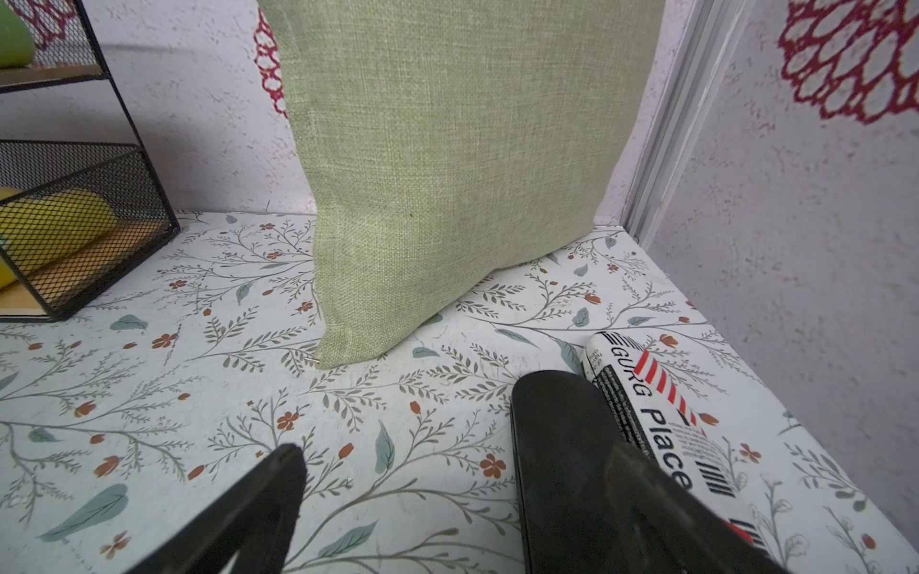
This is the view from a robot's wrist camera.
my fingertips and the green pillow at column 448, row 173: how far apart?

The distance separating the green pillow at column 448, row 173 from the fingertips is 15.5 centimetres.

Would you say the printed white pack at column 656, row 412 is less than 8.7 centimetres from the gripper's fingertips? Reply YES or NO.

NO

